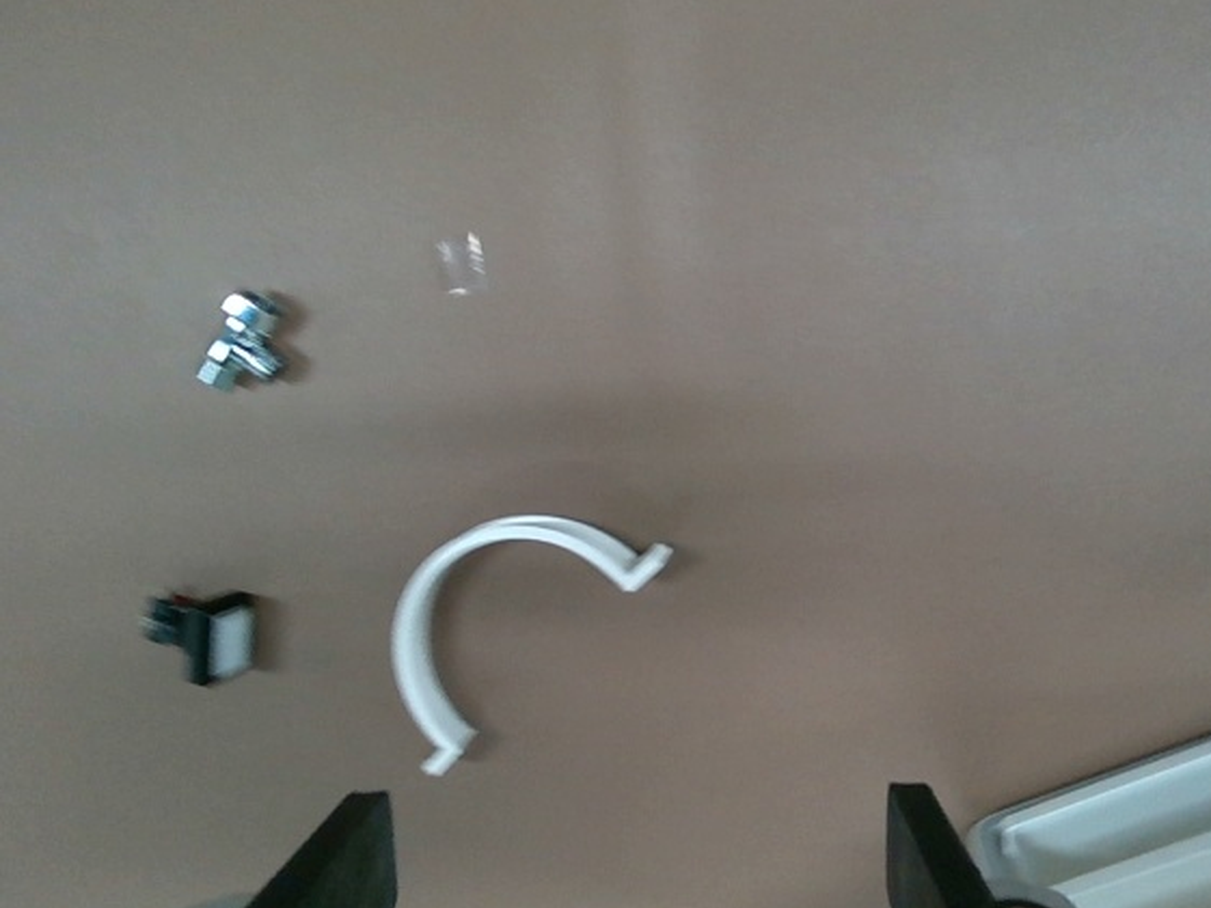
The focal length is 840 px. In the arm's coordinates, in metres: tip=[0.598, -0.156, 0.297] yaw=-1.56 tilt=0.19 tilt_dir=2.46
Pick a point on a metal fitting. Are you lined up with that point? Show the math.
Metal fitting: pixel (242, 350)
Where the gripper would land: (745, 474)
Error right in the image ≈ -0.277 m
Error up in the image ≈ 0.071 m
Image right, in the arm's axes = (cos(yaw), sin(yaw)) = (cos(-1.56), sin(-1.56)) = (0.011, -1.000)
Image up, in the arm's axes = (-sin(yaw), cos(yaw)) = (1.000, 0.011)
Move = error right · image right + error up · image up = -0.277 · (0.011, -1.000) + 0.071 · (1.000, 0.011) = (0.068, 0.278) m
Target = tip + move = (0.598, -0.156) + (0.068, 0.278) = (0.666, 0.122) m
Length of the move = √(0.068² + 0.278²) = 0.286 m
Lined up (within 0.02 m)? 0.286 ≥ 0.02, so no
